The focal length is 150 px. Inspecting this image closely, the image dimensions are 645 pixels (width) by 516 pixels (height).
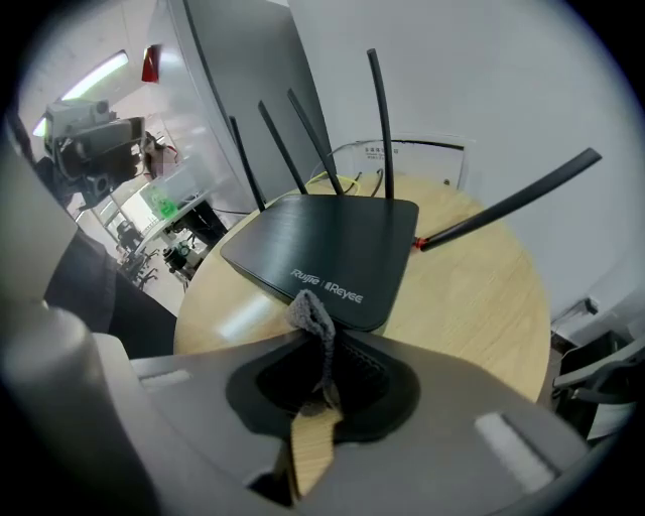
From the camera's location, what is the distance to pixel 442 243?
13.0 centimetres

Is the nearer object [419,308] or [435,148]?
[419,308]

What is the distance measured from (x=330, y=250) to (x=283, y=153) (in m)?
0.211

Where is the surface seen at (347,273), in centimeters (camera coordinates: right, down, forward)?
(1.9, 1.5, 12.5)

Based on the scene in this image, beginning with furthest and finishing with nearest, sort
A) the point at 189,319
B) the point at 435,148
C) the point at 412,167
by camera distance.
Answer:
the point at 412,167, the point at 435,148, the point at 189,319

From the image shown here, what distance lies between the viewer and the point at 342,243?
0.152 meters

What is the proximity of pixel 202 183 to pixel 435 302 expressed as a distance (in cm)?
89.5

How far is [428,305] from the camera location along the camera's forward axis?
128 mm

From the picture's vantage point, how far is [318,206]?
21.9cm

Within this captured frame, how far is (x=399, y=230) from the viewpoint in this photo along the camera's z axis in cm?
14.5

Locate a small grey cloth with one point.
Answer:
(315,320)

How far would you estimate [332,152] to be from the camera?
0.472 metres

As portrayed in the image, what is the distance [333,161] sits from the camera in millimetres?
501

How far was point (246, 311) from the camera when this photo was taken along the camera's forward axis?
0.574ft

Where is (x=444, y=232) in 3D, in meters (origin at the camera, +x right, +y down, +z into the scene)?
(0.117, -0.022, 0.125)

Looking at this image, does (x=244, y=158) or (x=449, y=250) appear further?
(x=244, y=158)

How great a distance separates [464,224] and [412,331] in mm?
108

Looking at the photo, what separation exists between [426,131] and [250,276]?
1.442 feet
